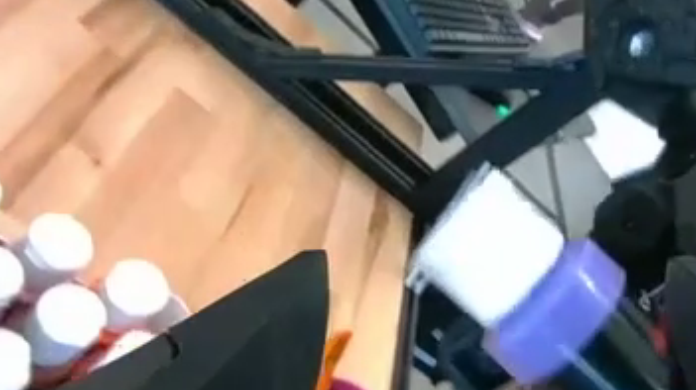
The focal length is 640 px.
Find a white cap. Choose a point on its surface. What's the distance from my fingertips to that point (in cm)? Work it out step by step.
Where the fingertips would meet: pixel (501, 280), depth ≈ 11.0 cm
White cap: pixel (486, 254), depth ≈ 14.0 cm
Forward = object depth − fingertip depth = 14.0 − 11.0 = 3.0 cm
Right of the fingertips ≈ 0.0 cm
Down from the fingertips ≈ 0.0 cm
Total distance = √(forward² + right² + down²) = √(3.0² + 0.0² + 0.0²) = 3.0 cm
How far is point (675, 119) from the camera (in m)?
0.27
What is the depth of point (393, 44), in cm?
80.8
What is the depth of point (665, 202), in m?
0.20
